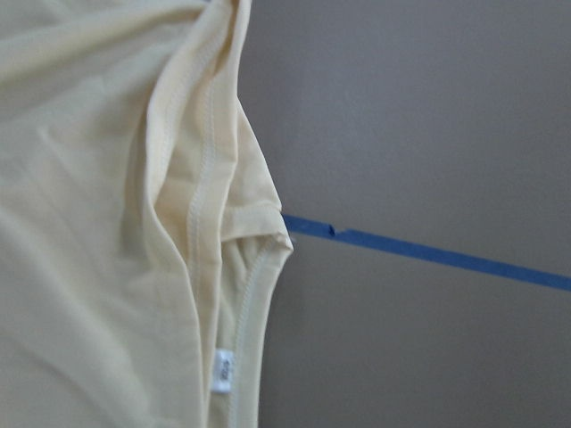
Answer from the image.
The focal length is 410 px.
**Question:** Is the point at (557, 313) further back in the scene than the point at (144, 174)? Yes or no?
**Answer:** Yes.

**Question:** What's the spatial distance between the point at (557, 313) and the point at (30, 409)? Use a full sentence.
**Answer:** Going straight from the point at (557, 313) to the point at (30, 409) covers 32.1 cm.

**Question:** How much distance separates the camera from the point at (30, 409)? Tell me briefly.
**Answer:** The point at (30, 409) sits 18.8 cm from the camera.

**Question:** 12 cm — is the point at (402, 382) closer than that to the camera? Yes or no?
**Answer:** No.

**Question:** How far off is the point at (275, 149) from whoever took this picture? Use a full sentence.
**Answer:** The picture puts the point at (275, 149) at a depth of 27.1 cm.

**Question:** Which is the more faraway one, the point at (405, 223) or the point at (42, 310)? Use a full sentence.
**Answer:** Checking the point at (405, 223) against the point at (42, 310), the farther from the camera turns out to be the point at (405, 223).

